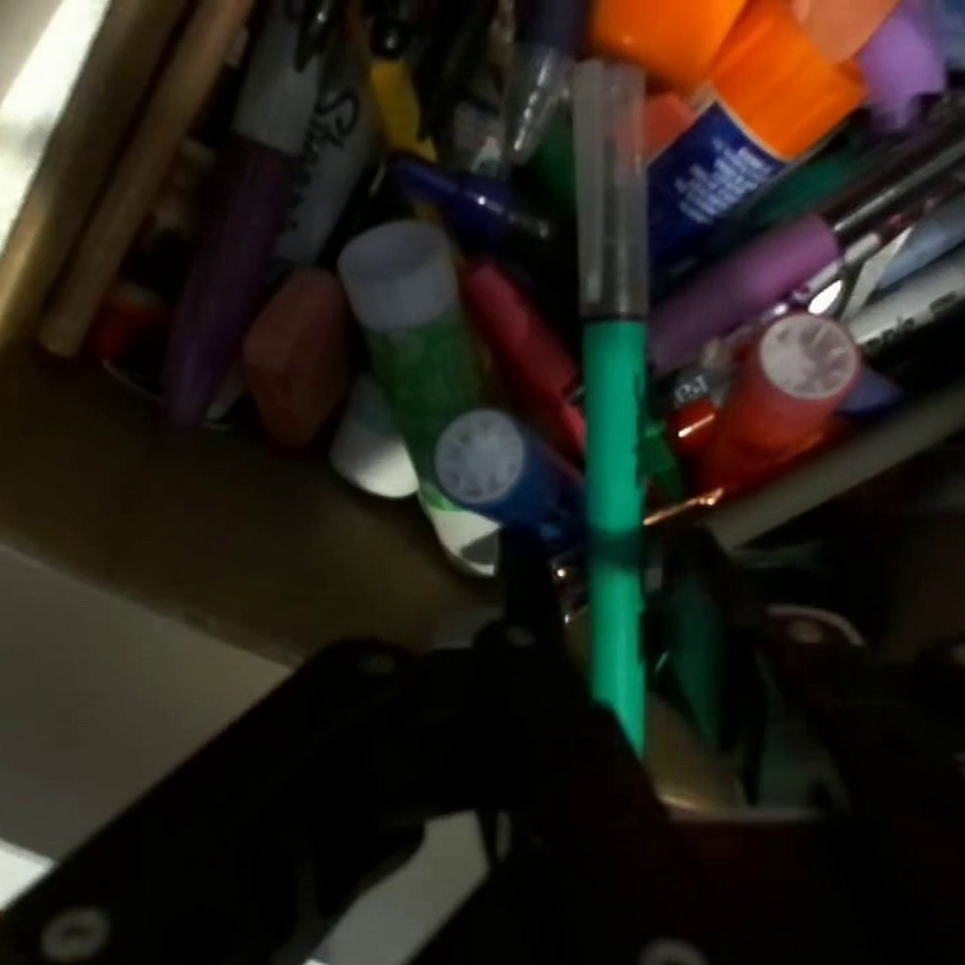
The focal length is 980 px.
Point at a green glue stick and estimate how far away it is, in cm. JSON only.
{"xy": [421, 362], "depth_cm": 17.5}
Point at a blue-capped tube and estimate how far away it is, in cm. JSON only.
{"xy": [488, 461], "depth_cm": 16.6}
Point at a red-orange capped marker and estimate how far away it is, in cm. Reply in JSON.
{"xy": [790, 382], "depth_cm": 17.5}
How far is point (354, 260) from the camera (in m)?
0.172
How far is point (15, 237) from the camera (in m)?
0.125
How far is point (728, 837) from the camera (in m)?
0.094
